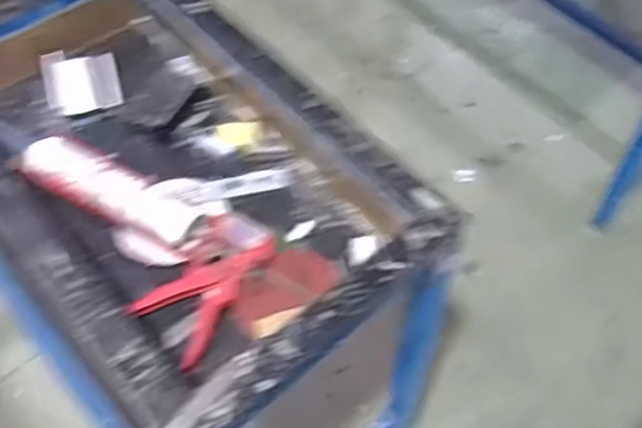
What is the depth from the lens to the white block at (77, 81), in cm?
100.0
